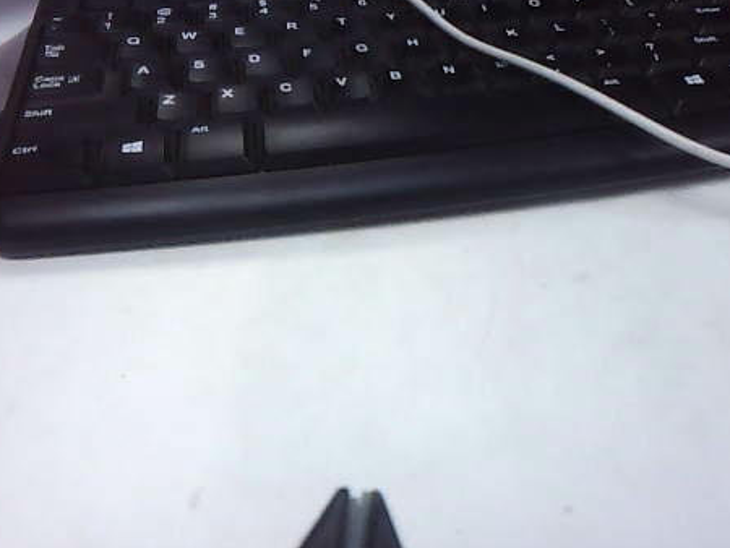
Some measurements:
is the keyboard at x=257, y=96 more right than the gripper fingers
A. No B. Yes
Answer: A. No
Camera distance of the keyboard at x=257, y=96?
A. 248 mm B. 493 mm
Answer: A. 248 mm
